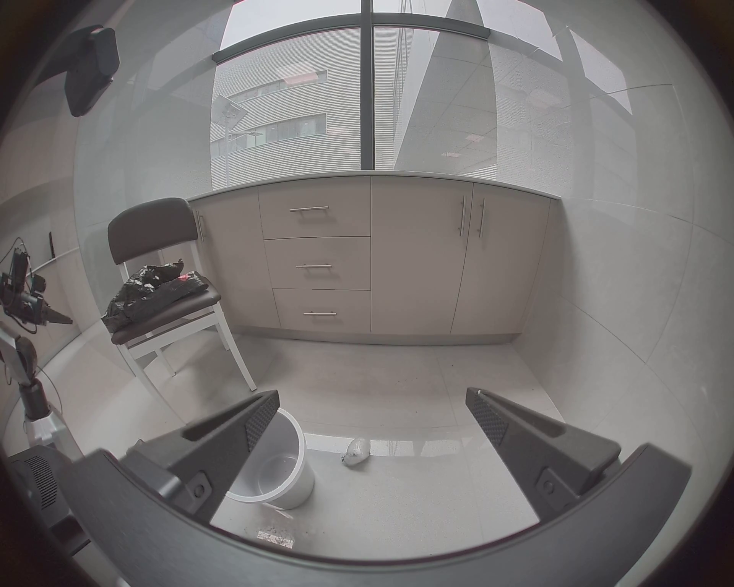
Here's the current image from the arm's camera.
does pixel x=437, y=440 sit closer to the lens than pixel x=211, y=231 does
Yes

How far off is pixel x=288, y=426 from whoever took this picture in centimeters? Reply in plain English.
39.6 centimeters.

How long would a straight line from pixel x=437, y=440 to pixel x=211, y=231 be in centimeters? Reply in plain English.
About 123.5 centimeters.

Which lies at the greater depth: pixel x=430, y=141 or pixel x=489, y=235? Reply in plain English.
My answer is pixel x=430, y=141.

